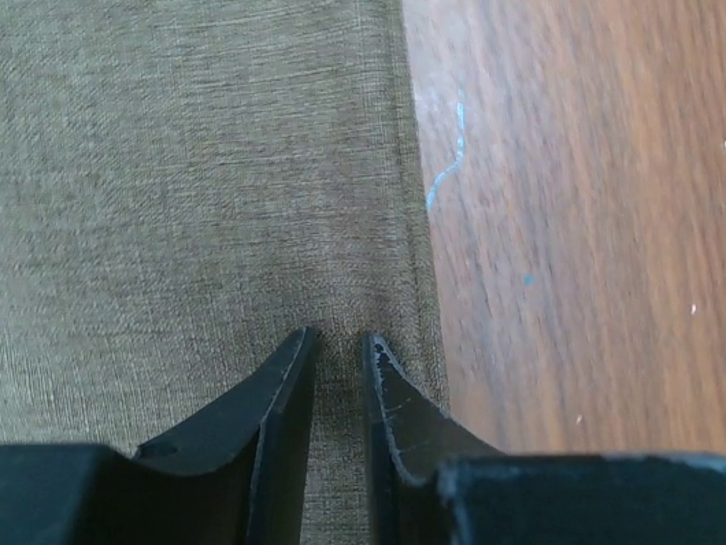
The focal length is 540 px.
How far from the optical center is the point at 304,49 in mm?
142

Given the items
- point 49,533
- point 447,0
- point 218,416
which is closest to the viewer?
point 49,533

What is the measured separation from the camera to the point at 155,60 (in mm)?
140

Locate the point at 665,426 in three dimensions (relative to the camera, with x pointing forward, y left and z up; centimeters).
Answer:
(16.6, -9.4, -4.8)

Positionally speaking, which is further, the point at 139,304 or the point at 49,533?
the point at 139,304

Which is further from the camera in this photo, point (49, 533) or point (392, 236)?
point (392, 236)

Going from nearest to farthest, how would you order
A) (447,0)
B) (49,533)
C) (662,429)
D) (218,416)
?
(49,533)
(218,416)
(447,0)
(662,429)

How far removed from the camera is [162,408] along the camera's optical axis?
155mm

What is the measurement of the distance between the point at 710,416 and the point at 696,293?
0.132 feet

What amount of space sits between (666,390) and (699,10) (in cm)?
11.2

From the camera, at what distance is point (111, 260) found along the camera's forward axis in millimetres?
148

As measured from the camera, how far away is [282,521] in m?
0.09

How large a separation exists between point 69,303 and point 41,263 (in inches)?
0.51

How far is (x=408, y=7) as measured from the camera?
0.467ft

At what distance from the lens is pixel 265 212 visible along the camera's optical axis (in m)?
0.15

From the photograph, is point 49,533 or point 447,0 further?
point 447,0

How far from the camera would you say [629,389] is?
0.16m

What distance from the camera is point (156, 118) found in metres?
0.14

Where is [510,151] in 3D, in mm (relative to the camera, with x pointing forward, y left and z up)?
(150, -42, 34)

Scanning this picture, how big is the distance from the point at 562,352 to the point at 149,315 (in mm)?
121

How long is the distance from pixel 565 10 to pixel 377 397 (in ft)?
0.39

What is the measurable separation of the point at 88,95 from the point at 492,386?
0.14 m

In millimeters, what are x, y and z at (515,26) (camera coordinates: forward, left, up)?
(145, -42, 68)
